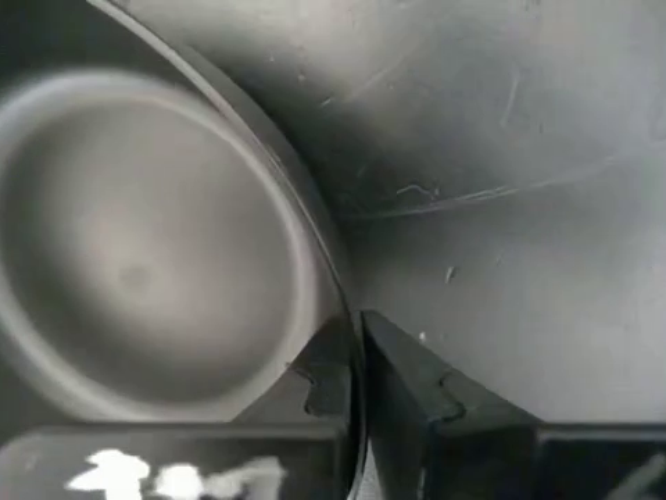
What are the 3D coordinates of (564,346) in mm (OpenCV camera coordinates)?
(74, 31, 147)

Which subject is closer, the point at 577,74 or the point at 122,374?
the point at 577,74

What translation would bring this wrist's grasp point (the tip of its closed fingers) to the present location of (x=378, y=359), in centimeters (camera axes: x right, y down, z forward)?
(0.3, 0.1, -2.6)

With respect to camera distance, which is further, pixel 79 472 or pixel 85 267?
pixel 85 267

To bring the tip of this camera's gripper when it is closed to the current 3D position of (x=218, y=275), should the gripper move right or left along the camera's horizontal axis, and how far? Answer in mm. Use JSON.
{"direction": "left", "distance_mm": 42}

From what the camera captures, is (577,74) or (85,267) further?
(85,267)

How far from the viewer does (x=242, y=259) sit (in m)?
0.142

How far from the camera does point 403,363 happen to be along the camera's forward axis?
7.6 cm

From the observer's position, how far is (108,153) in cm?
13.6

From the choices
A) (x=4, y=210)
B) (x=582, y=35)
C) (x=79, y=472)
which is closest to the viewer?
(x=79, y=472)

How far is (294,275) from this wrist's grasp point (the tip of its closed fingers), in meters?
0.037

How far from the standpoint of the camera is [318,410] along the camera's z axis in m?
0.060

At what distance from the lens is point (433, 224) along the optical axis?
14.0 cm

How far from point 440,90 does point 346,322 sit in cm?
7.4

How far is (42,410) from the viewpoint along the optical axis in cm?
15.3

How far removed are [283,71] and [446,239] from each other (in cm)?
7.0

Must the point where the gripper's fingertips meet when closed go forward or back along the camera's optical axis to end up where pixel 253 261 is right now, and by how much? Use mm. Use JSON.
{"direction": "forward", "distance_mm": 33}

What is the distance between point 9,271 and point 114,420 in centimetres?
6.4

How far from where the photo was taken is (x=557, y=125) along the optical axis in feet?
0.416

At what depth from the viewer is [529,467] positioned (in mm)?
38

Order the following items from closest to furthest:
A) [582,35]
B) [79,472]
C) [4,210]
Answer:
[79,472]
[582,35]
[4,210]

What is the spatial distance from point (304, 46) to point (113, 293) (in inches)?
4.08

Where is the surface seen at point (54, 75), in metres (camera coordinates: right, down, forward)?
(-0.081, -0.050, 0.125)

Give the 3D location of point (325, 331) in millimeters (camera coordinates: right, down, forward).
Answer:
(-2, 16, 90)

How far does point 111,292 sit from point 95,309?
0.40 inches

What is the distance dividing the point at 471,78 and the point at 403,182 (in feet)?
0.111

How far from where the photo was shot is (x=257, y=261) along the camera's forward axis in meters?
0.142
